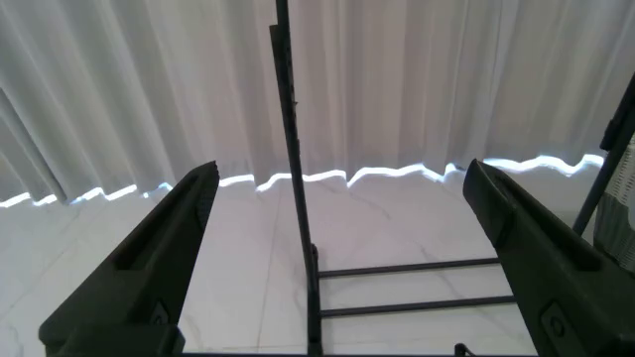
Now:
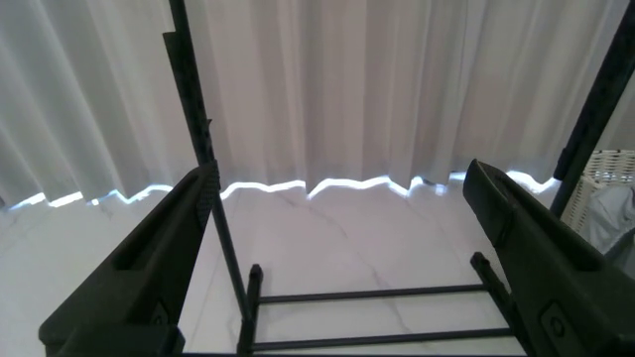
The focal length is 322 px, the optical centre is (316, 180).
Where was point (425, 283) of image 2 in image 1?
[470, 257]
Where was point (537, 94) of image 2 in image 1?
[566, 81]
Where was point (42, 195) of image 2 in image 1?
[99, 189]
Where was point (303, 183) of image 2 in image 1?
[342, 173]
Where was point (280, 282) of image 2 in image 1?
[334, 259]
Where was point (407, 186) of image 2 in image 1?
[441, 173]
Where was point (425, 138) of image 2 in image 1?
[458, 126]
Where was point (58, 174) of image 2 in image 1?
[114, 168]
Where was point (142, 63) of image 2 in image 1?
[197, 63]
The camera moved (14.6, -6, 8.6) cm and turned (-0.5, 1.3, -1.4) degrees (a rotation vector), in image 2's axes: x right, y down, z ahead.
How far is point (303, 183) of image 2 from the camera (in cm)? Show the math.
Match in image 1: (342, 173)
Lens distortion: small
Without the rotation = (342, 173) rotated by (0.5, -1.3, 1.4) degrees = (335, 171)
Disparity in x = 335 − 303 = 32 px
Pixels from centre = 335 − 316 = 19 px
Depth = (focal length × move right − pixels from centre × move ahead) ÷ disparity = (322 × 14.6 − 19 × 8.6) ÷ 32 = (4701.2 − 163.4) ÷ 32 = 4537.8 ÷ 32 = 141.8 cm
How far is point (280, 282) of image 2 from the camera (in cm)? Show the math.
Match in image 1: (334, 259)
Lens distortion: small
Without the rotation = (334, 259) rotated by (0.5, -1.3, 1.4) degrees = (325, 256)
Disparity in x = 325 − 280 = 45 px
Pixels from centre = 325 − 316 = 9 px
Depth = (focal length × move right − pixels from centre × move ahead) ÷ disparity = (322 × 14.6 − 9 × 8.6) ÷ 45 = (4701.2 − 77.4) ÷ 45 = 4623.8 ÷ 45 = 102.8 cm
